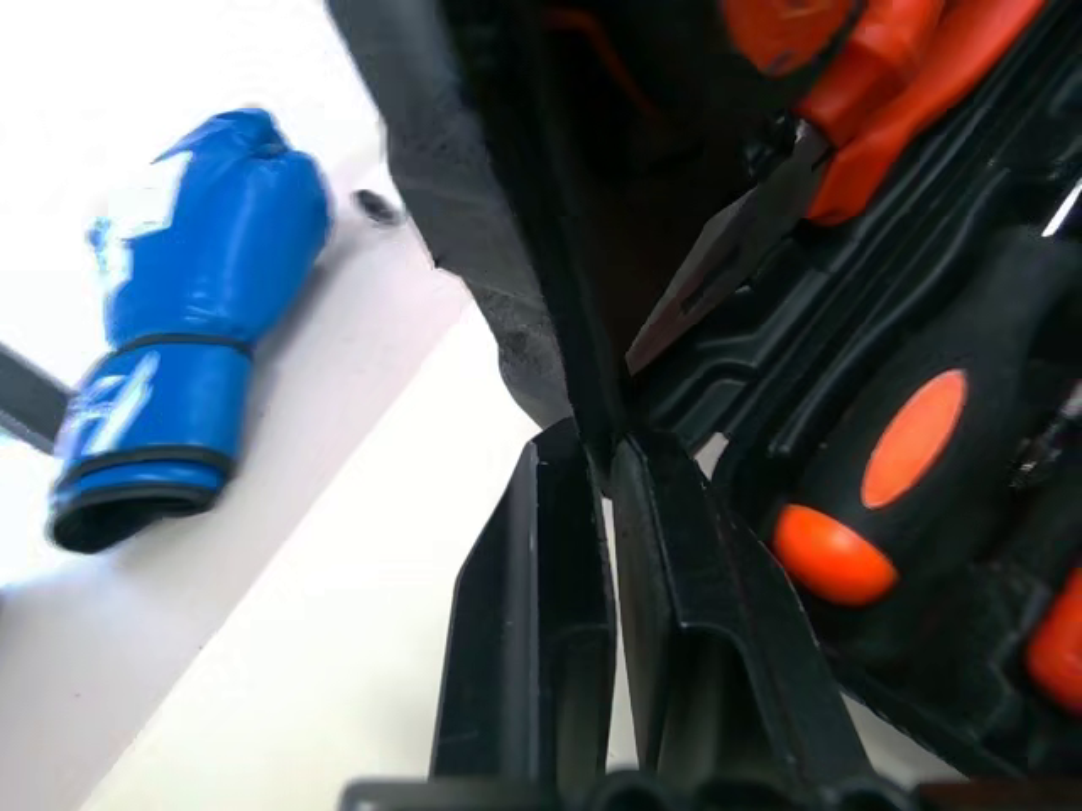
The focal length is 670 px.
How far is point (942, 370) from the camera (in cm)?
11.3
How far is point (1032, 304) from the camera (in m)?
0.11
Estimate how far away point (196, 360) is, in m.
0.27
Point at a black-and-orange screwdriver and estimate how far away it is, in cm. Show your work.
Location: (925, 443)
Opposite edges: (900, 351), (1020, 441)
Span in the image = sqrt((1020 - 900)**2 + (441 - 351)**2) = 150 px
Real span ~ 2.4 cm
Depth = focal length * real span / span in the image = 670 * 2.4 / 150 = 10.7 cm
